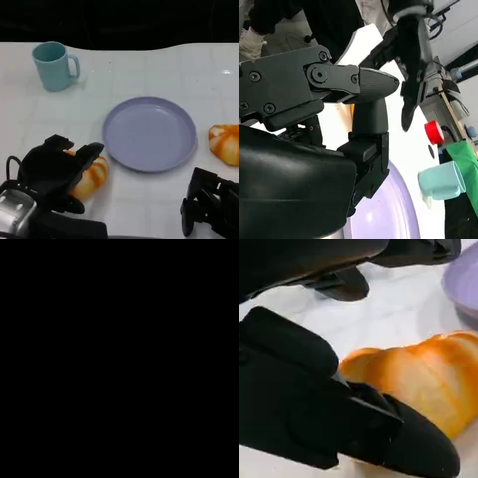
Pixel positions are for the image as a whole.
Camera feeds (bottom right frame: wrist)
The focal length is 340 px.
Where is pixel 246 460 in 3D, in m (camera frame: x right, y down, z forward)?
(-0.075, 0.068, 0.243)

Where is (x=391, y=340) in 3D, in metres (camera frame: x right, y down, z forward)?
(0.029, -0.016, 0.293)

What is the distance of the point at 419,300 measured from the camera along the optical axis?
1.097 feet

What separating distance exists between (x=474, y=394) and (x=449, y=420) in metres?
0.02

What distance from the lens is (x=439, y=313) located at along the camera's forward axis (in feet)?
0.98

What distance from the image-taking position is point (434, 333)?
0.27 m

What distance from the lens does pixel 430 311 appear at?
1.007 ft

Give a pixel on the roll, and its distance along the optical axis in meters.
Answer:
(430,377), 0.163 meters

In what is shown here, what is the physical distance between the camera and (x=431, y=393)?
161 millimetres

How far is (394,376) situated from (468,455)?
0.188 feet

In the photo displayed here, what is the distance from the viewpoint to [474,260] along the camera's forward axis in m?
0.33

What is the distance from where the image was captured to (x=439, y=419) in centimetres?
16.0

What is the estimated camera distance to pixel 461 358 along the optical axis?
171 millimetres
